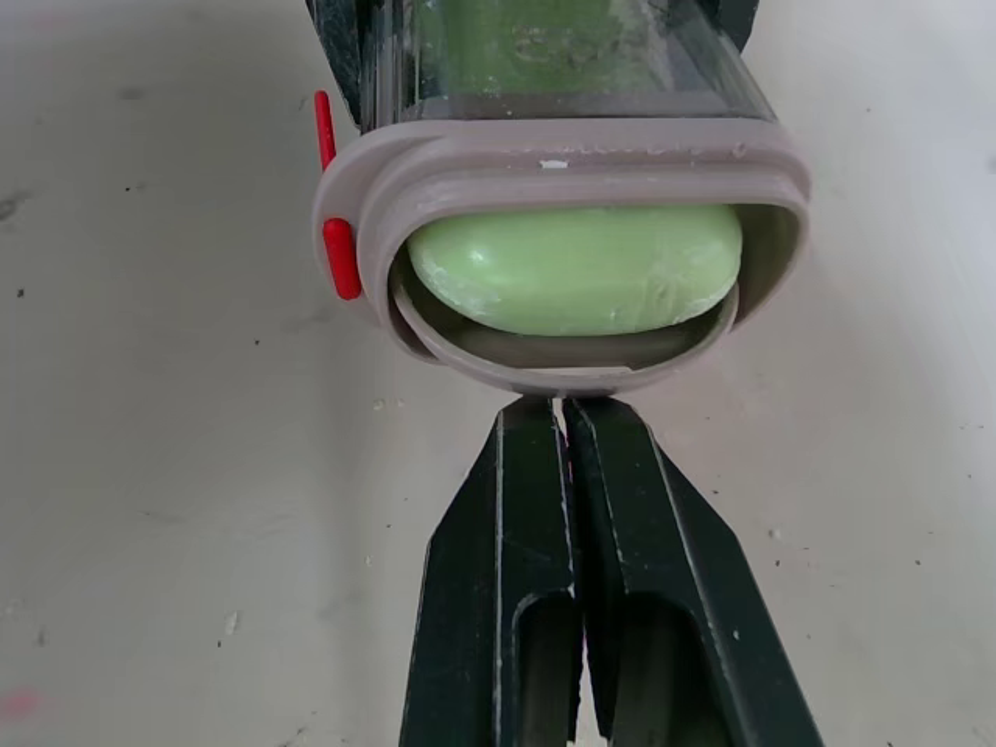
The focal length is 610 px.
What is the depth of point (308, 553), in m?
0.112
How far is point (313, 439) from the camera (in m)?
0.119
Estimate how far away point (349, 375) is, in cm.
12.4
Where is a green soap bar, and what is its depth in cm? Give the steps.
Pixel: (579, 271)
Endpoints: (418, 277), (737, 267)
Size in pixels = √((737 − 418)² + (277 − 267)²) = 319 px
Physical size ≈ 4.0 cm
Distance = focal length × physical size ÷ size in pixels = 610 × 4.0 ÷ 319 = 7.6 cm
